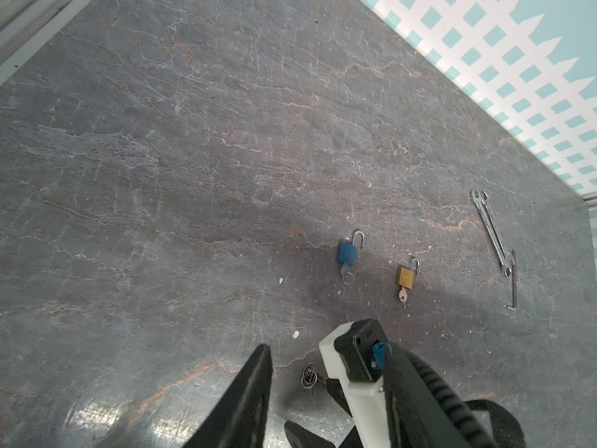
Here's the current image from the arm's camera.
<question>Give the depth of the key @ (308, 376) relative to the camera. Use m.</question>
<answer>about 0.289 m</answer>
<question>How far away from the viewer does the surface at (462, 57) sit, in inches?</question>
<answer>about 19.7 in</answer>
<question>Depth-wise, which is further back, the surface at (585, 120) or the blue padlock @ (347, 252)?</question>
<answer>the surface at (585, 120)</answer>
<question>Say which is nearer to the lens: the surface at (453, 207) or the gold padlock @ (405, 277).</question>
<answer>the gold padlock @ (405, 277)</answer>
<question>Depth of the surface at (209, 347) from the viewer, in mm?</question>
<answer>about 265 mm</answer>
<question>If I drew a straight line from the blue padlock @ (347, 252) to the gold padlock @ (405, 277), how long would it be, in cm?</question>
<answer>about 10.0 cm</answer>
